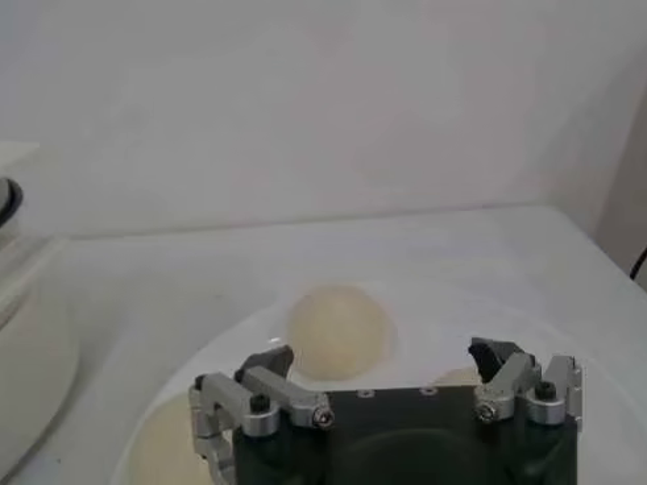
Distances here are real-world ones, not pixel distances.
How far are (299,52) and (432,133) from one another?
0.592ft

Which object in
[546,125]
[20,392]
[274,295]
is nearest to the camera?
[20,392]

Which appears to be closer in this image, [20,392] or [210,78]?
[20,392]

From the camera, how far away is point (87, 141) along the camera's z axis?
0.54 metres

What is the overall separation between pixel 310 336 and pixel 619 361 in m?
0.24

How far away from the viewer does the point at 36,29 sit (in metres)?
0.48

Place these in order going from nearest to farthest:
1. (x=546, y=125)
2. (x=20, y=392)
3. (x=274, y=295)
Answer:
(x=20, y=392)
(x=274, y=295)
(x=546, y=125)

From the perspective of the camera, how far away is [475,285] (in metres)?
0.42

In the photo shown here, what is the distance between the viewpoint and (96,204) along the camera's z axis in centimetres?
58.5

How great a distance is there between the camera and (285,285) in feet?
1.49

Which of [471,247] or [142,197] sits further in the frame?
[142,197]

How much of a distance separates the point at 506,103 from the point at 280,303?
1.153ft

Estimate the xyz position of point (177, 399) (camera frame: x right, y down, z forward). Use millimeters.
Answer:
(-101, 109, 310)

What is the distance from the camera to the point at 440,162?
54.2cm

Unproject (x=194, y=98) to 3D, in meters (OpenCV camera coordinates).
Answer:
(-0.146, -0.164, 0.511)

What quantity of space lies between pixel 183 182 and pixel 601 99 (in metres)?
0.52

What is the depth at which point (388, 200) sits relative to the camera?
570 millimetres

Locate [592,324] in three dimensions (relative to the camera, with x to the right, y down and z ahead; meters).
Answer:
(0.228, 0.070, 0.350)

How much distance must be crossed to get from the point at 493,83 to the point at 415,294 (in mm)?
269

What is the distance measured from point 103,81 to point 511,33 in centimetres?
45.4

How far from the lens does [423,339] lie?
0.36m

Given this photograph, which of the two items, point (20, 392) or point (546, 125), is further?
point (546, 125)

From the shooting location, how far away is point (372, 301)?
41.0cm
